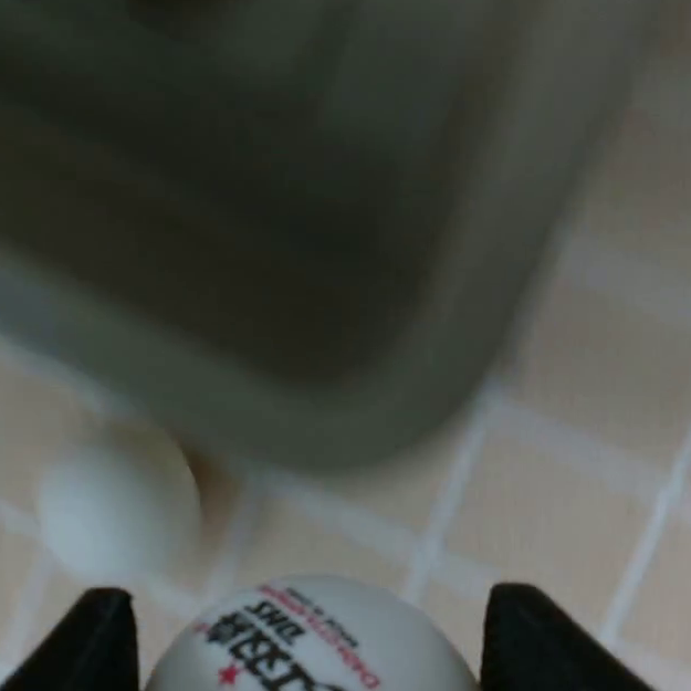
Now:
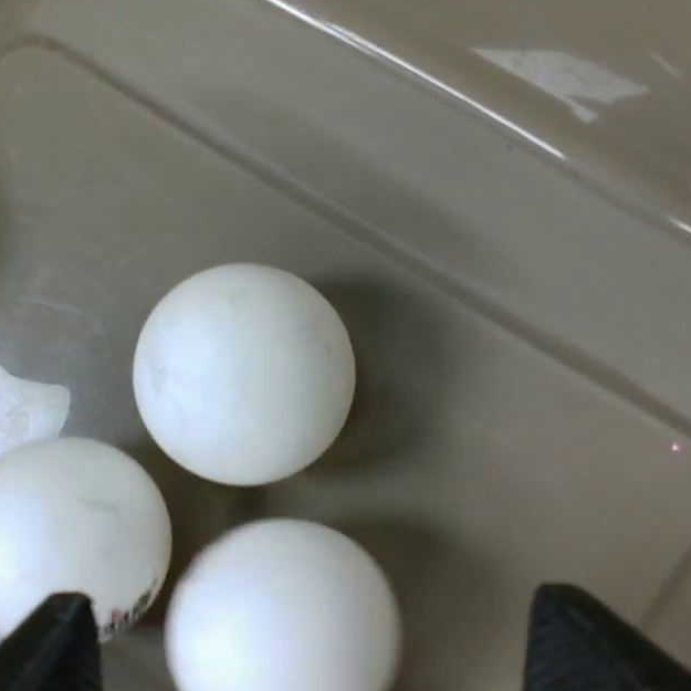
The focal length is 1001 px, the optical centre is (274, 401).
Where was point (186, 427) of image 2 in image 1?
out of view
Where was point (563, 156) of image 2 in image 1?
out of view
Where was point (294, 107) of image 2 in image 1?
out of view
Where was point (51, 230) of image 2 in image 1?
out of view
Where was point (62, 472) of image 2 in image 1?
out of view
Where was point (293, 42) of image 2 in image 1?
out of view
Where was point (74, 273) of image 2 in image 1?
out of view
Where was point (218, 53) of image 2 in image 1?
out of view
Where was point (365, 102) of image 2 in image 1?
out of view
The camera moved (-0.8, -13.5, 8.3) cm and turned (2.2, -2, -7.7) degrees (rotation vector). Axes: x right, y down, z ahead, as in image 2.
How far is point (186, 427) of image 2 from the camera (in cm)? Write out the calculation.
Same point in image 1: out of view, so can't triangulate
Estimated depth ≈ 16.5 cm
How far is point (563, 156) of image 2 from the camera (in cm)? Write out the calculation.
Same point in image 1: out of view, so can't triangulate
Estimated depth ≈ 18.9 cm
